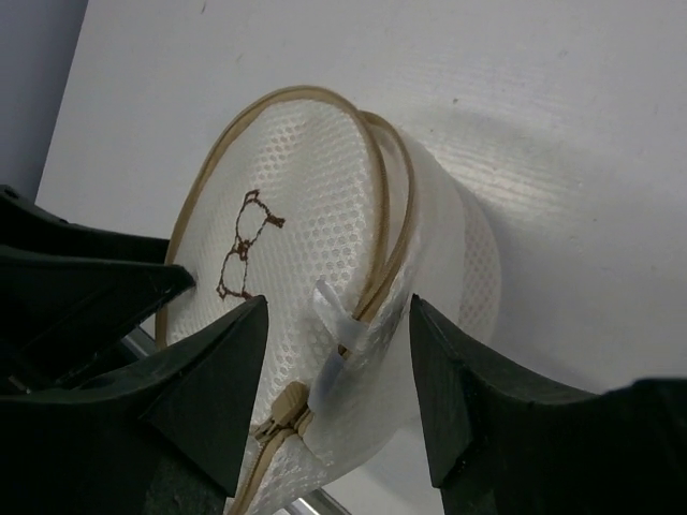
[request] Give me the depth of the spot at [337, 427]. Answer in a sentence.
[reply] The depth is 15.4 cm.
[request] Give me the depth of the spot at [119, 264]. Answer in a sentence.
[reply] The depth is 21.0 cm.
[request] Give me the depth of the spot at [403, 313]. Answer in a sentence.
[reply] The depth is 15.2 cm.
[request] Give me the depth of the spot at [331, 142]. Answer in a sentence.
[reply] The depth is 17.5 cm.
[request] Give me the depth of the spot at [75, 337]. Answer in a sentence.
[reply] The depth is 20.8 cm.
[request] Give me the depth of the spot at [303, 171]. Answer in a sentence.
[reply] The depth is 18.2 cm.
